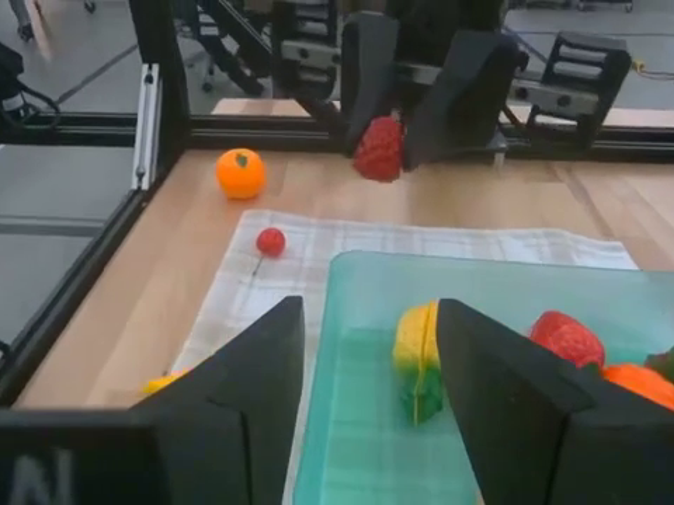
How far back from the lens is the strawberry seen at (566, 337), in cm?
27.8 cm
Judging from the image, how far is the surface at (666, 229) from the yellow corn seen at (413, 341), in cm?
34.6 cm
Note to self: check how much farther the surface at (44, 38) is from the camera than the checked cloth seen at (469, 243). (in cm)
342.0 cm
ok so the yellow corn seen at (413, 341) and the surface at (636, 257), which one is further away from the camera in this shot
the surface at (636, 257)
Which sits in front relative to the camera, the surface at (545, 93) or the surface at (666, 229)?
the surface at (545, 93)
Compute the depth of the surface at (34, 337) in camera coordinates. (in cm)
33.4 cm
